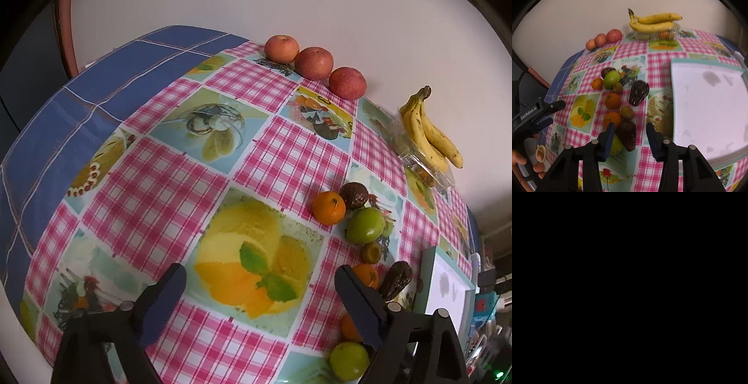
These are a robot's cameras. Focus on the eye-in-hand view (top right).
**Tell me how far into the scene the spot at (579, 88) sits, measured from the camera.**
roughly 11.9 in

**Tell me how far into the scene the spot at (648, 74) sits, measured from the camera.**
roughly 8.8 in

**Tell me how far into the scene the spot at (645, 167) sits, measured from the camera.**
roughly 5.2 in

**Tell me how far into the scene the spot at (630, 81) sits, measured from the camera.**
roughly 9.2 in

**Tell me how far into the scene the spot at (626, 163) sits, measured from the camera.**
roughly 5.8 in

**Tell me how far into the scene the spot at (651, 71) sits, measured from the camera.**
roughly 8.8 in

